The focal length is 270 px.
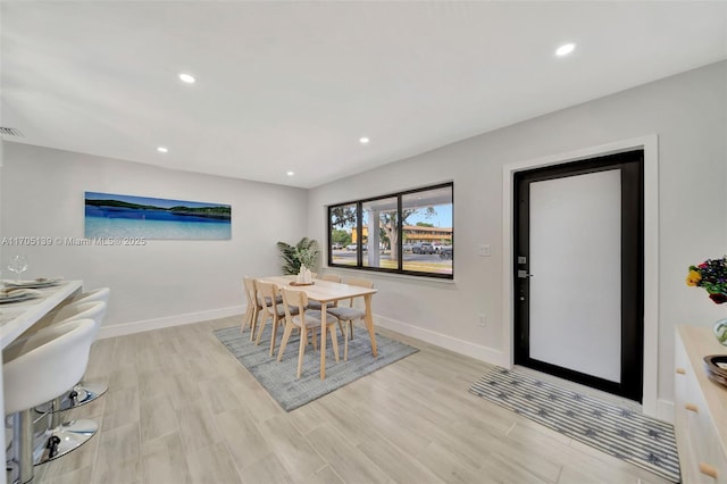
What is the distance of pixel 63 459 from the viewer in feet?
5.28

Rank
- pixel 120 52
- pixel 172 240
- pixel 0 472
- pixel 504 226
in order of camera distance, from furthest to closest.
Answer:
pixel 172 240, pixel 504 226, pixel 120 52, pixel 0 472

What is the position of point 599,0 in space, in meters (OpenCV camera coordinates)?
(1.16, -1.19, 1.32)

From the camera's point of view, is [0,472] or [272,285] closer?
[0,472]

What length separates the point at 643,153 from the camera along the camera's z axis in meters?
2.06

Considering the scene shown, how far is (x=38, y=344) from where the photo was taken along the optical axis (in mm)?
1586

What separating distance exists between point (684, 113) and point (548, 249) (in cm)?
129

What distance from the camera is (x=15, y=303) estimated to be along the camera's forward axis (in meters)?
1.60

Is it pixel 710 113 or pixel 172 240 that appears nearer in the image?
pixel 710 113

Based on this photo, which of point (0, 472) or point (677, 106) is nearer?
point (0, 472)

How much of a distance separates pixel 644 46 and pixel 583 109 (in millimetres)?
678

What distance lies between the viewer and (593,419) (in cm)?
195

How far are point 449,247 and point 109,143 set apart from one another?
14.1 ft

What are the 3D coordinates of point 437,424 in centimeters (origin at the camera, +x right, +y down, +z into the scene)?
(53, 130, 192)

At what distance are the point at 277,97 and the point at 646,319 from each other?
10.9 feet

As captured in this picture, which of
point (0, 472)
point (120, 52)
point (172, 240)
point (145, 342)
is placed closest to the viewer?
point (0, 472)

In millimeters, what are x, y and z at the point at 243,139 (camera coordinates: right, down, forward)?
(-1363, -1169, 3055)

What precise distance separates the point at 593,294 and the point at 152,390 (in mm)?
3964

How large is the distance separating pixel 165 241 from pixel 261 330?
89.1 inches

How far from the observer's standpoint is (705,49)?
1657 mm

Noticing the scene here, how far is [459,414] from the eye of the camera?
203 centimetres

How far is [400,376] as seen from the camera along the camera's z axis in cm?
261

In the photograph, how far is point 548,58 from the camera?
172cm
